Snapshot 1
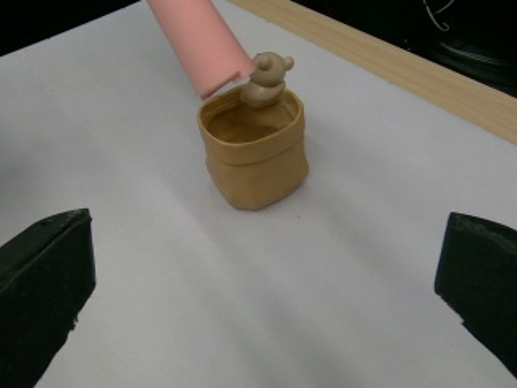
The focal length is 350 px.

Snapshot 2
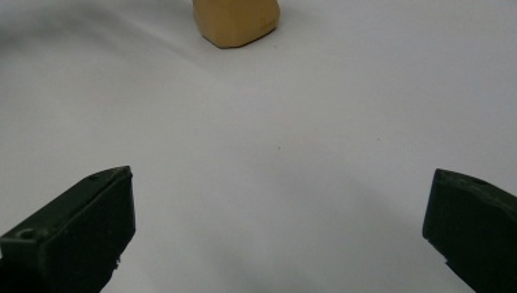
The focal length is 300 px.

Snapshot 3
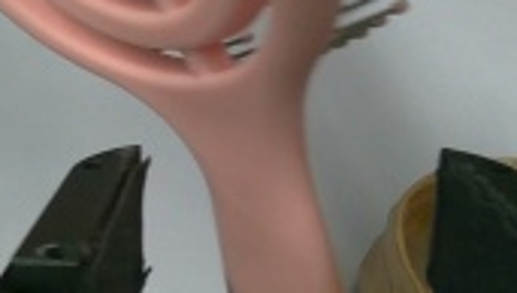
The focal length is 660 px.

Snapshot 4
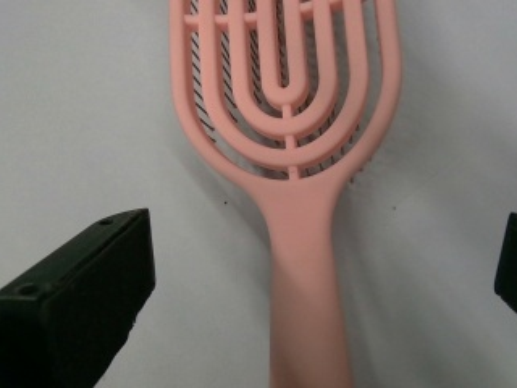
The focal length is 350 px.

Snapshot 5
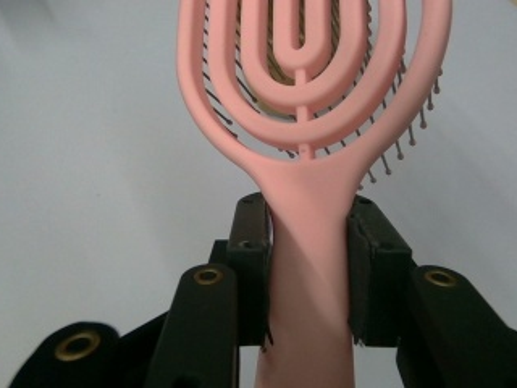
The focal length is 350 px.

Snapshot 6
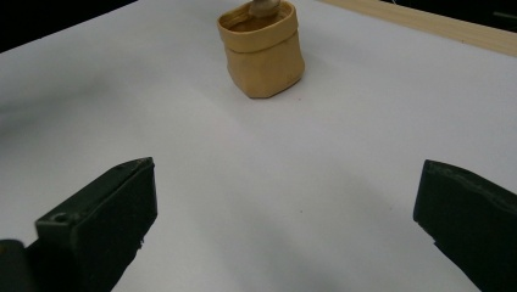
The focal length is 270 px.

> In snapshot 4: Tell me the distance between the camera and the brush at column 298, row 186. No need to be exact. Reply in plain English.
The brush at column 298, row 186 is at a depth of 4 inches.
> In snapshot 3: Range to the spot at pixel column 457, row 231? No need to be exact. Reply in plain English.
The range from the camera to the spot at pixel column 457, row 231 is 4 inches.
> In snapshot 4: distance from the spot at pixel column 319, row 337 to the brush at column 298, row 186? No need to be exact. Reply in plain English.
The estimated distance from the brush at column 298, row 186 to the spot at pixel column 319, row 337 is 2 inches.
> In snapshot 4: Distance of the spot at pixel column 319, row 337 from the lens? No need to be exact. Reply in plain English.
The distance between the lens and the spot at pixel column 319, row 337 is 4 inches.
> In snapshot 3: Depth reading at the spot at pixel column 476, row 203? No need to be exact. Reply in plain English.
The spot at pixel column 476, row 203 is at a depth of 3 inches.
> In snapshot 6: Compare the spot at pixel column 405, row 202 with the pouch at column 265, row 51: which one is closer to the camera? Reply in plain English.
Checking the spot at pixel column 405, row 202 against the pouch at column 265, row 51, the one with less depth is the spot at pixel column 405, row 202.
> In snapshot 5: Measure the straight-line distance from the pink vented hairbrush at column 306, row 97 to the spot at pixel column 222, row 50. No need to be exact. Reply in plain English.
The spot at pixel column 222, row 50 lies at a distance from the pink vented hairbrush at column 306, row 97 of about 1 inch.
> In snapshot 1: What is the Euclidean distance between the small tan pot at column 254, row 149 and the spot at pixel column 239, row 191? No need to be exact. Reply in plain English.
As the crow flies, the small tan pot at column 254, row 149 to the spot at pixel column 239, row 191 is 2 inches.
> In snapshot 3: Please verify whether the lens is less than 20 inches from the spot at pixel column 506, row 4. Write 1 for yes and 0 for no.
1
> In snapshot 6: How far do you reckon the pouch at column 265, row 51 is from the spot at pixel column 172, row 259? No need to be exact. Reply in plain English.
The segment joining the pouch at column 265, row 51 and the spot at pixel column 172, row 259 has a length of 8 inches.
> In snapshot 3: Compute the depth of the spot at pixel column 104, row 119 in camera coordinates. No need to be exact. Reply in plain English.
From where the picture was taken, the spot at pixel column 104, row 119 is about 13 inches away.
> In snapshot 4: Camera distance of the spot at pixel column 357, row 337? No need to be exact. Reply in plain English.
Looking through the camera, the spot at pixel column 357, row 337 is about 5 inches away.
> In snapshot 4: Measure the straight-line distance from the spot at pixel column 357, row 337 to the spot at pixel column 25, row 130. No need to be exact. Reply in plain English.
The spot at pixel column 25, row 130 lies at a distance from the spot at pixel column 357, row 337 of about 6 inches.
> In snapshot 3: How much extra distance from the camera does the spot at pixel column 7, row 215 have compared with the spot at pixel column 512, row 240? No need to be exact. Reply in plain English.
Compared with the spot at pixel column 512, row 240, the spot at pixel column 7, row 215 is farther from the lens by 9 inches.
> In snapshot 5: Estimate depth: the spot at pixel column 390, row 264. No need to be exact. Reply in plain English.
The camera is separated from the spot at pixel column 390, row 264 by 3 inches.
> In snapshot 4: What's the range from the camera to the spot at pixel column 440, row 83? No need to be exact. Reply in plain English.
Looking through the camera, the spot at pixel column 440, row 83 is about 5 inches away.
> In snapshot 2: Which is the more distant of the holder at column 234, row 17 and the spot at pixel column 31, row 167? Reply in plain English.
Comparing the holder at column 234, row 17 with the spot at pixel column 31, row 167, the object at greater depth is the holder at column 234, row 17.
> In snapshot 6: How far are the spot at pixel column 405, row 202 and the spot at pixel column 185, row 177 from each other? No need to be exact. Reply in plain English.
The real-world distance between the spot at pixel column 405, row 202 and the spot at pixel column 185, row 177 is approximately 7 inches.
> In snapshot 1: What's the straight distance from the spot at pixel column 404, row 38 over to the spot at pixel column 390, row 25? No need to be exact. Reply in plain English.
The real-world distance between the spot at pixel column 404, row 38 and the spot at pixel column 390, row 25 is approximately 4 inches.
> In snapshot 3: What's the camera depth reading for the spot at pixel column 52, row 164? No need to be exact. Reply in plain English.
In camera coordinates, the spot at pixel column 52, row 164 has a depth of 12 inches.
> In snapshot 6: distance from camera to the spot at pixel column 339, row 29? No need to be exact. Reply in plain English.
In camera coordinates, the spot at pixel column 339, row 29 has a depth of 14 inches.
